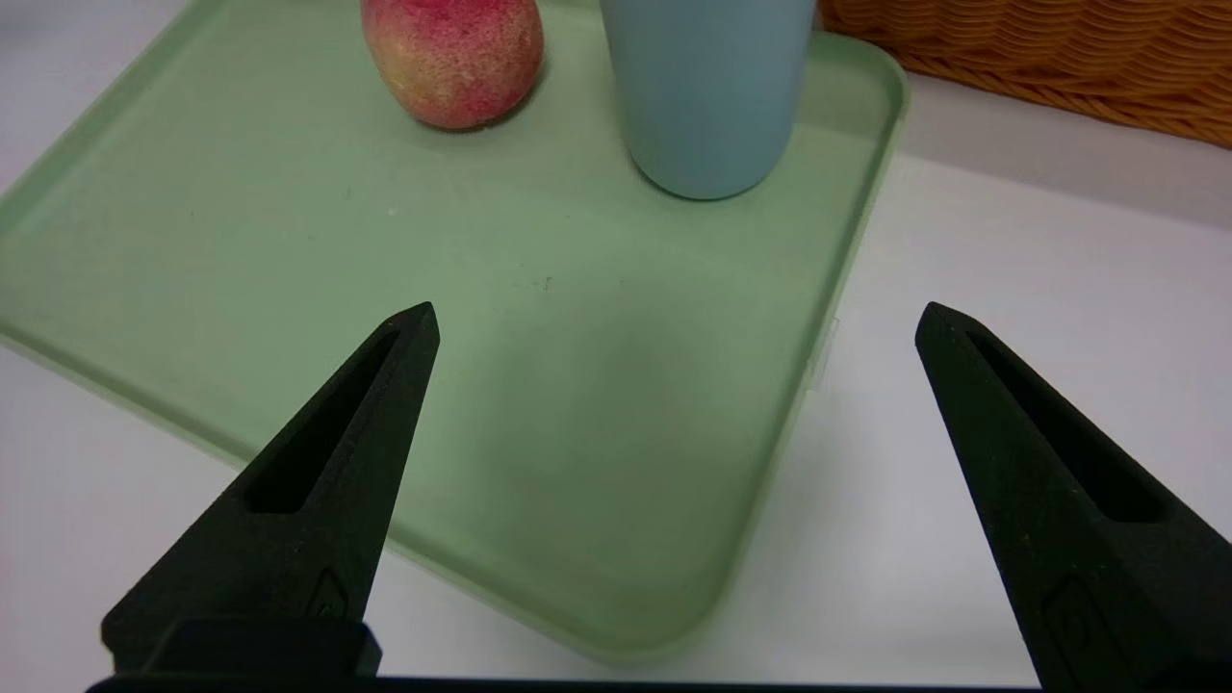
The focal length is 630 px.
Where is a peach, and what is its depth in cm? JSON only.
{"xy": [455, 49], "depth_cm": 24.7}
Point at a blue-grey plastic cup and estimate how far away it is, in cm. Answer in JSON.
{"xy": [707, 54], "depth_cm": 18.5}
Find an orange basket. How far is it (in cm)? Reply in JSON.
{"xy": [1122, 61], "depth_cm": 22.3}
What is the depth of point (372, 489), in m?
0.087
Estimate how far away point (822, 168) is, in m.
0.263
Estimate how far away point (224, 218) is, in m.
0.291
